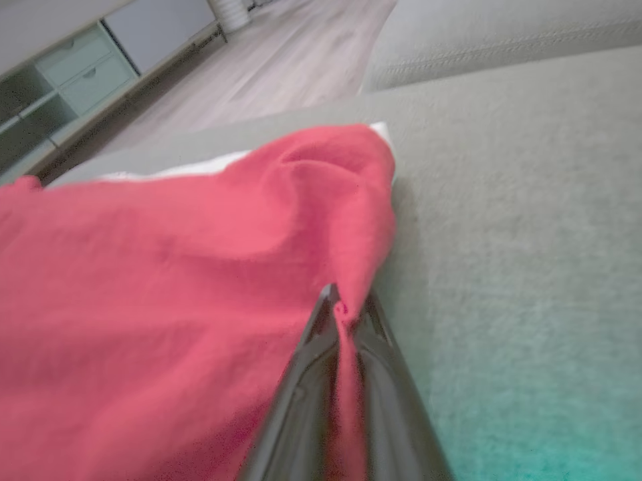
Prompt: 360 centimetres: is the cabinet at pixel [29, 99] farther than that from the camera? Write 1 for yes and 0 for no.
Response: 0

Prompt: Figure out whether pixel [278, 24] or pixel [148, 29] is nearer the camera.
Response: pixel [148, 29]

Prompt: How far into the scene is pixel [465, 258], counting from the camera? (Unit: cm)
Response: 11.8 centimetres

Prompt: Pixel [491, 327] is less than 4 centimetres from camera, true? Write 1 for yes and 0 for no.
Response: 0

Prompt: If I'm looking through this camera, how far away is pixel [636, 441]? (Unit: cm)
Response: 6.6 centimetres

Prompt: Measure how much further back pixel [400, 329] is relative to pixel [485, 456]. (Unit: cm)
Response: 3.2 centimetres

